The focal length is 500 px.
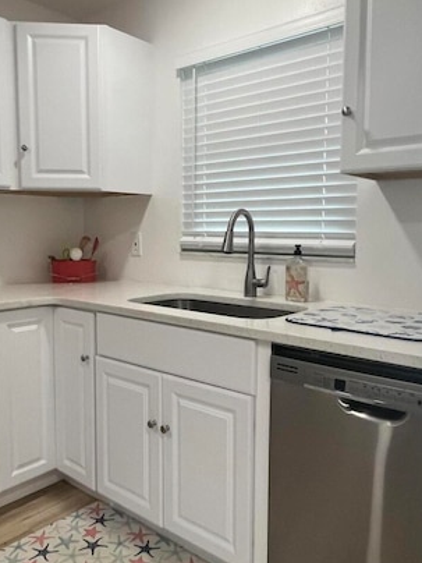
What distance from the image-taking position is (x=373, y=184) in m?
1.82

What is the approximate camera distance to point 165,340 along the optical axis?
1722mm

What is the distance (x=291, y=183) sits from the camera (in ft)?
6.94

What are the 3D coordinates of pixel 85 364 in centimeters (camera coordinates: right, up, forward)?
(-52, -34, 202)

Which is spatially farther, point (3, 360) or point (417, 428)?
point (3, 360)

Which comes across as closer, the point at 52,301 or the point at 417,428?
the point at 417,428

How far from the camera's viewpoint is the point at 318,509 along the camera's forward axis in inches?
54.5

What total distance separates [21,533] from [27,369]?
2.09 feet

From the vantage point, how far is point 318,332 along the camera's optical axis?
141 cm

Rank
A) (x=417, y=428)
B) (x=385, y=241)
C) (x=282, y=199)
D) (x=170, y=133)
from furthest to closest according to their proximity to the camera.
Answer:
(x=170, y=133) > (x=282, y=199) > (x=385, y=241) > (x=417, y=428)

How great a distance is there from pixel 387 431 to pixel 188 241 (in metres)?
1.47

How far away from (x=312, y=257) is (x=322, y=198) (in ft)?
0.78

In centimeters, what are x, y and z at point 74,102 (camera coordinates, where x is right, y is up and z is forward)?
(-65, 84, 231)

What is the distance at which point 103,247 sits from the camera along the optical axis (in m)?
2.88

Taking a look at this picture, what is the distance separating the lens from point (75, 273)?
105 inches

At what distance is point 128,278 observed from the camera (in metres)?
2.77

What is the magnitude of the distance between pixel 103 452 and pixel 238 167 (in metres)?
1.37

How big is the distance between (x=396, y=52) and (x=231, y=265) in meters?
1.14

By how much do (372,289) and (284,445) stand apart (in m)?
0.72

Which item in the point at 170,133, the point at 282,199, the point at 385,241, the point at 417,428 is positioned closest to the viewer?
the point at 417,428

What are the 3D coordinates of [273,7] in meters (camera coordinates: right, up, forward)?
(0.26, 1.14, 2.07)

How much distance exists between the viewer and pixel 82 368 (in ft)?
6.69
